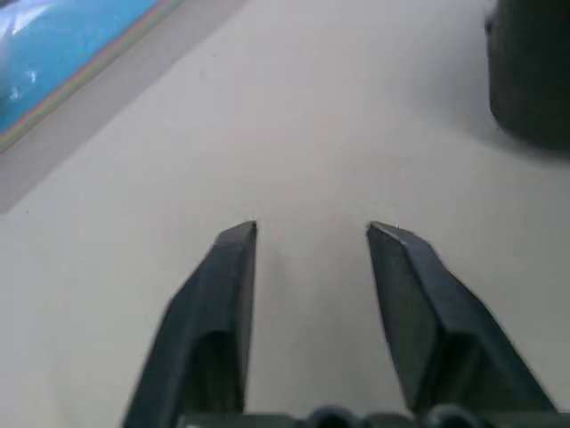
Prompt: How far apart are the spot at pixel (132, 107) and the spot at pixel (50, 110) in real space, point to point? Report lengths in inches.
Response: 4.2 in

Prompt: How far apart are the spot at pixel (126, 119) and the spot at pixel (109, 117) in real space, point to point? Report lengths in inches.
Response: 0.9 in

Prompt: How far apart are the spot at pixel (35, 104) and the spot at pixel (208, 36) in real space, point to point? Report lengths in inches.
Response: 6.4 in

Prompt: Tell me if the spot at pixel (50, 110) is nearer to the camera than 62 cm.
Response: yes

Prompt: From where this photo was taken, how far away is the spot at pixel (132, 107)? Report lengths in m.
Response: 0.233 m

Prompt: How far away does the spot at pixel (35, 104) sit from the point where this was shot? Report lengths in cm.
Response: 29.0 cm

